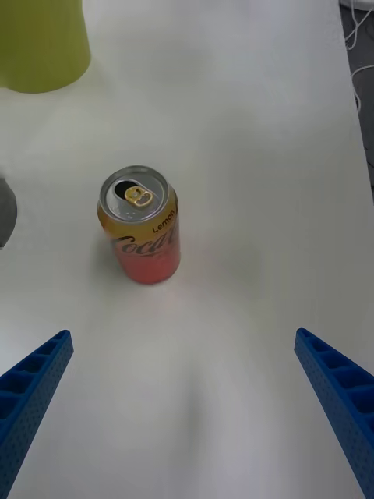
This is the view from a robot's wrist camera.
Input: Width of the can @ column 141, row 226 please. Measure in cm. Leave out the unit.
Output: 6.1
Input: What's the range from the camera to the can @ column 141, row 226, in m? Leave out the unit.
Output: 0.225
